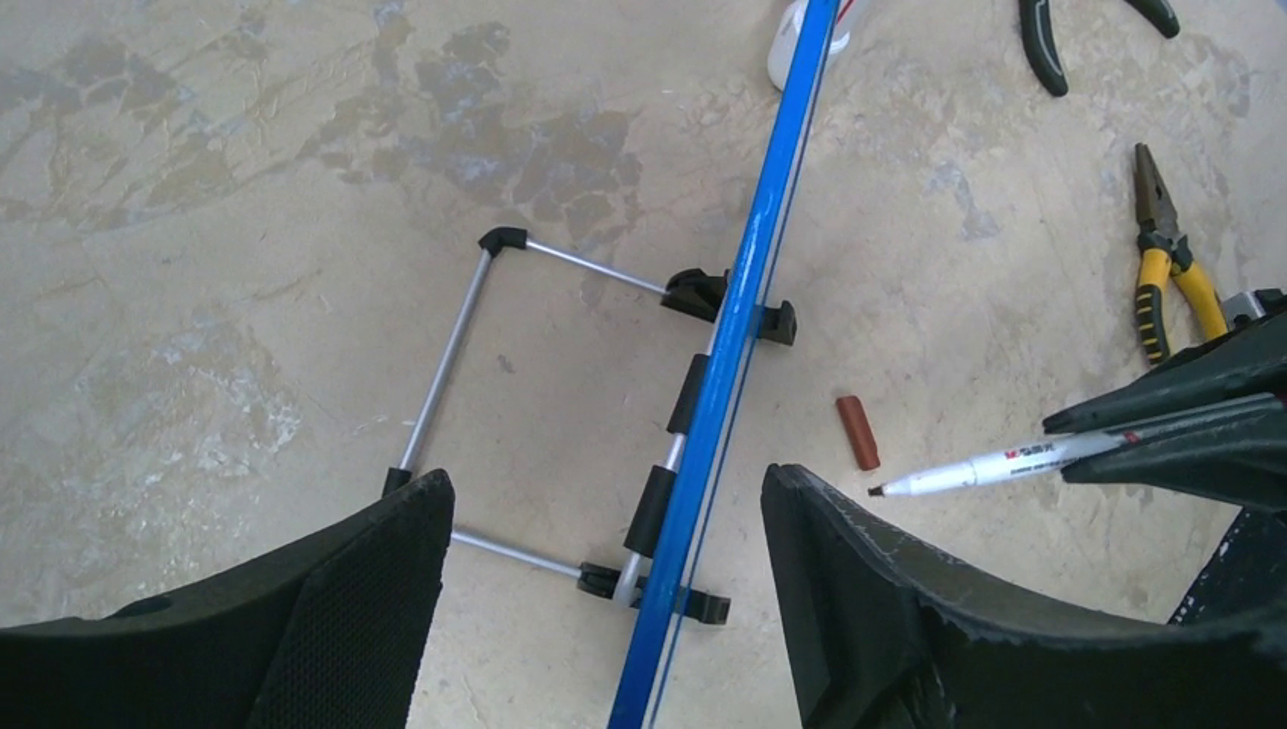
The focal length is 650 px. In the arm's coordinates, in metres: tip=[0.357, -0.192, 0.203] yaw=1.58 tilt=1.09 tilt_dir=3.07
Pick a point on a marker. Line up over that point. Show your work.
Marker: at (1043, 456)
Where the gripper would land: (575, 505)
Error right in the picture ≈ 0.133 m
Error up in the picture ≈ 0.010 m
Picture right, in the arm's axes = (cos(yaw), sin(yaw)) = (cos(1.58), sin(1.58)) = (-0.009, 1.000)
Picture up, in the arm's axes = (-sin(yaw), cos(yaw)) = (-1.000, -0.009)
Move = error right × picture right + error up × picture up = 0.133 × (-0.009, 1.000) + 0.010 × (-1.000, -0.009) = (-0.011, 0.133) m
New position = tip + move = (0.357, -0.192) + (-0.011, 0.133) = (0.346, -0.059) m
Length of the move = √((-0.011)² + 0.133²) = 0.133 m
Lined up before moving (within 0.02 m)? 0.133 ≥ 0.02, so no
